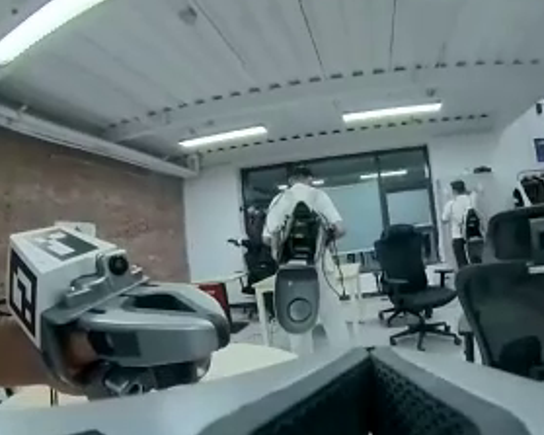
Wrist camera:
> What's farther from the viewpoint: the point at column 233, row 90 or the point at column 424, row 145?
The point at column 424, row 145.
> the depth at the point at column 457, row 59 in feet?
~8.7 feet.
> how much further back is the point at column 153, row 162 compared to the point at column 385, row 79
In feet, please.
~5.8 feet.
> Does the point at column 213, row 61 appear deeper in the image than the point at column 156, row 8? True or false?
True.
> Estimate the real-world distance between the point at column 424, row 145 and the point at column 213, row 61. In feet, please.
~12.1 feet.
